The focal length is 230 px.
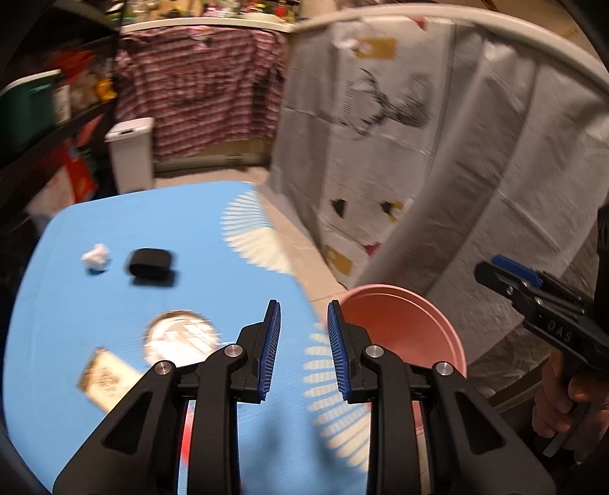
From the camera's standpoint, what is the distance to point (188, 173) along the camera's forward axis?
1.097 meters

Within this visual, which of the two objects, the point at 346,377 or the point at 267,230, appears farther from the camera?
the point at 267,230

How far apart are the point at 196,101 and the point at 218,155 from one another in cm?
35.9

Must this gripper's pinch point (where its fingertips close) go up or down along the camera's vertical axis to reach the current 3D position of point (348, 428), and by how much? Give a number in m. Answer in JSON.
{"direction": "down", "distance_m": 0.135}

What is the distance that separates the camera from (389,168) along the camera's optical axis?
482 mm

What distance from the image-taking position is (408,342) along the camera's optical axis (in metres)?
0.400

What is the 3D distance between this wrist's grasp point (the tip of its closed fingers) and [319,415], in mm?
132

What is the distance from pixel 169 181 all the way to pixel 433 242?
1155 millimetres

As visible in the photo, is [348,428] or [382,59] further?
[382,59]

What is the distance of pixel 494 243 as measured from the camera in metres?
0.305

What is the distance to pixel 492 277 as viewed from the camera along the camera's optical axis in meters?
0.138

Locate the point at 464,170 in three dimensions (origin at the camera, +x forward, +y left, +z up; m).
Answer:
(0.311, -0.268, 0.131)

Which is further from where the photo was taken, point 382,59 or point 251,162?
point 251,162

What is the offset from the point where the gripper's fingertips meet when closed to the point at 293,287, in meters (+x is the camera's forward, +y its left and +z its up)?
(0.159, 0.014, -0.014)

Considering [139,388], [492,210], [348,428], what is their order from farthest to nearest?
1. [492,210]
2. [348,428]
3. [139,388]

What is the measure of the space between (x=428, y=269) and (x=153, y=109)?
3.894ft

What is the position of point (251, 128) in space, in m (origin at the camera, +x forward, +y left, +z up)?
(1.062, 0.273, 0.607)

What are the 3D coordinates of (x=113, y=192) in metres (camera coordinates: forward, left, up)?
(0.733, 0.820, 0.236)

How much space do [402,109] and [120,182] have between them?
3.369 ft

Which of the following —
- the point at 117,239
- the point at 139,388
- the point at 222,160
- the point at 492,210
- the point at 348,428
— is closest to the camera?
the point at 139,388

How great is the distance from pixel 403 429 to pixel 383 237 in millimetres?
554

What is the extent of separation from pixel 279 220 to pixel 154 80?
0.878m

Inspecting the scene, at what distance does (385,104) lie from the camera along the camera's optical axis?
0.420 m

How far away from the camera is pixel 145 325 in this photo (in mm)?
203

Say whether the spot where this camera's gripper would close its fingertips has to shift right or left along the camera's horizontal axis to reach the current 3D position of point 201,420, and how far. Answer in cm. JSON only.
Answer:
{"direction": "left", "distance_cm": 2.7}

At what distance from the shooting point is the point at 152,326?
20.1cm

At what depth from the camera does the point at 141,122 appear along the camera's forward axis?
0.690m
